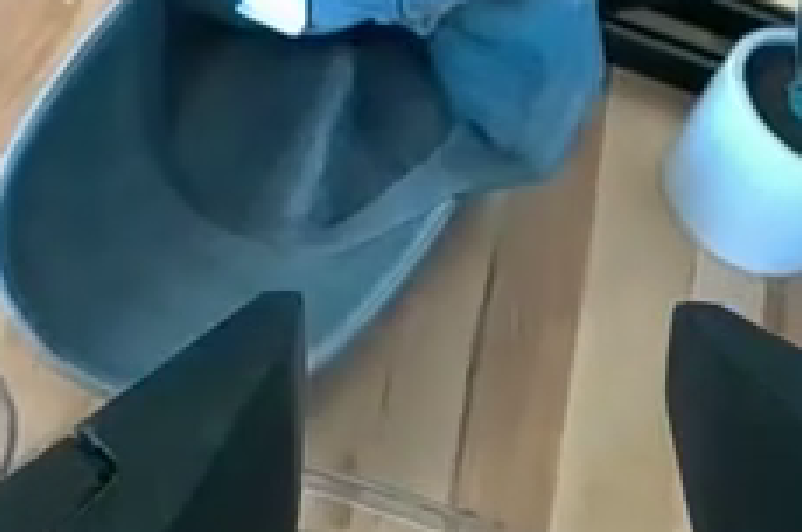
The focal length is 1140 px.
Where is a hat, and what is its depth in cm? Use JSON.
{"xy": [313, 85], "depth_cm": 50.5}
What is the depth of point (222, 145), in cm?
48.4
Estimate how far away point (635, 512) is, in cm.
44.7
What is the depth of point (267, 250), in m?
0.467
